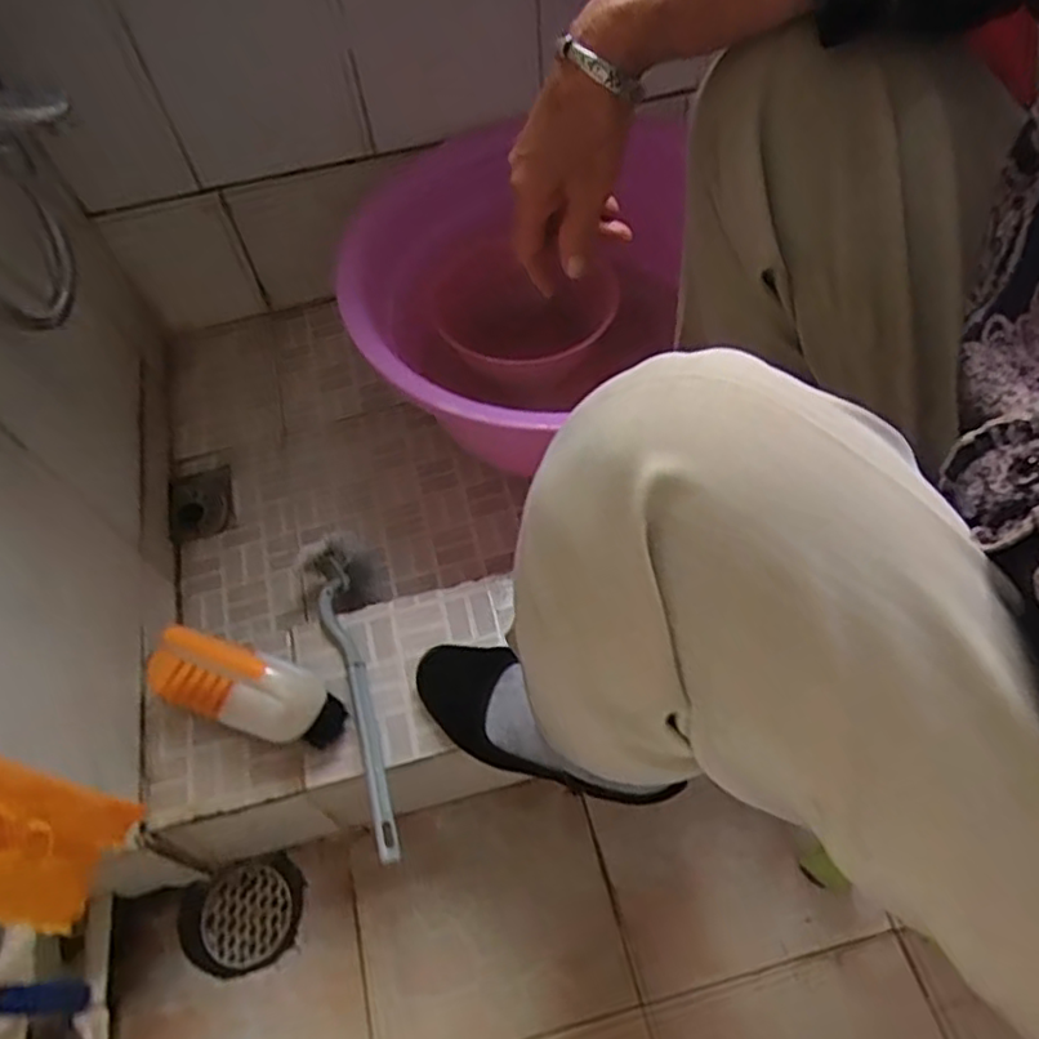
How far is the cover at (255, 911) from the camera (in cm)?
77.1
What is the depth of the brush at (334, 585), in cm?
71.8
